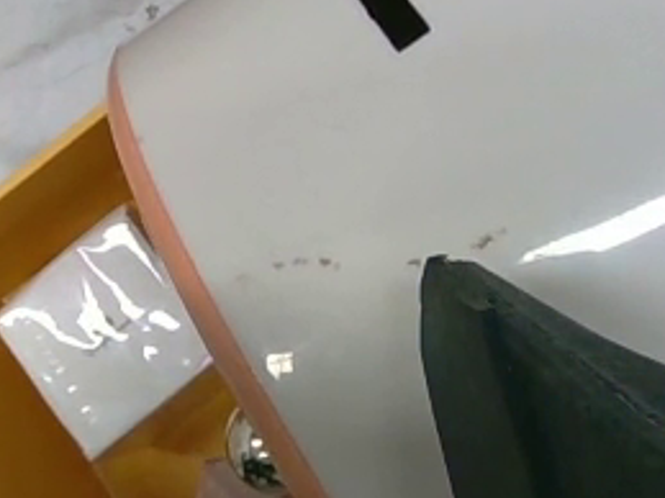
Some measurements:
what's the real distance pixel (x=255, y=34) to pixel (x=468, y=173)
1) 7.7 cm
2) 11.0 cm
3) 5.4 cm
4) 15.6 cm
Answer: 3) 5.4 cm
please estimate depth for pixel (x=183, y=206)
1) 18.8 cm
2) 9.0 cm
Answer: 1) 18.8 cm
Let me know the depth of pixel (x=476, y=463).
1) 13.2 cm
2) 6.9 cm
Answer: 1) 13.2 cm
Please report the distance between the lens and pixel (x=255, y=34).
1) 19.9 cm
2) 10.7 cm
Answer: 1) 19.9 cm
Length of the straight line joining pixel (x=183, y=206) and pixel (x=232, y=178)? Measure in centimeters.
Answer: 1.1 cm
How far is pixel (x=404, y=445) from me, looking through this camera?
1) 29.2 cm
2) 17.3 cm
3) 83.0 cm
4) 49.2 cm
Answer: 2) 17.3 cm
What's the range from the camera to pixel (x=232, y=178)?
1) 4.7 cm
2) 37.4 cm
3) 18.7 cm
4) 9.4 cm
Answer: 3) 18.7 cm
